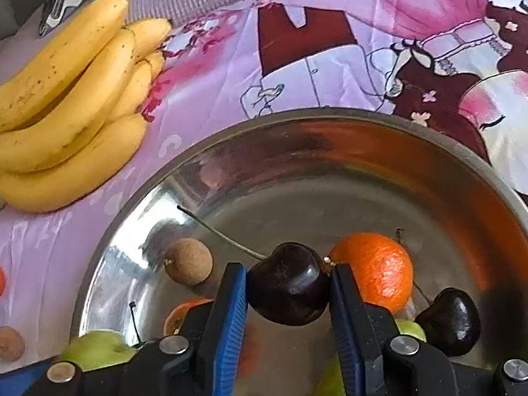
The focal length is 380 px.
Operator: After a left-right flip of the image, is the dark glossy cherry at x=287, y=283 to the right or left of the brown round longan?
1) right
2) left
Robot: 2
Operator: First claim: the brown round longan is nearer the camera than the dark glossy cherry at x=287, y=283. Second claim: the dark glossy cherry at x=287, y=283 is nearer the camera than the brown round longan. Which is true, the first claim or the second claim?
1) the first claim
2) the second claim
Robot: 2
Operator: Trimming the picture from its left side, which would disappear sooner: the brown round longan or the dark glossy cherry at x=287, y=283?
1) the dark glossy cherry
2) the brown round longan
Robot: 2
